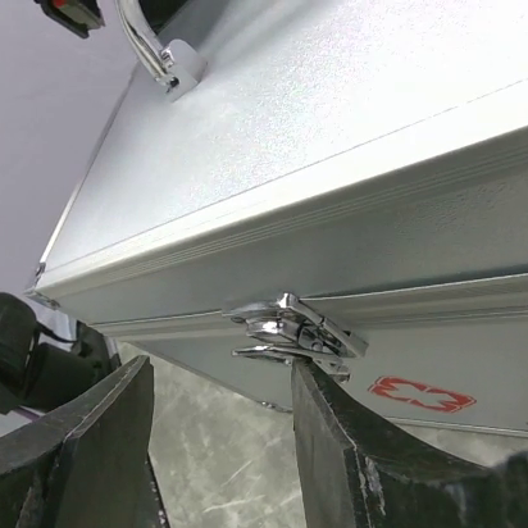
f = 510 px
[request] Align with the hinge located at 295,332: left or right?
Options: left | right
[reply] right
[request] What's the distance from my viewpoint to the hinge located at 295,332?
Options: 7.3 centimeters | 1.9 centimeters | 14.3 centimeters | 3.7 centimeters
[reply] 14.3 centimeters
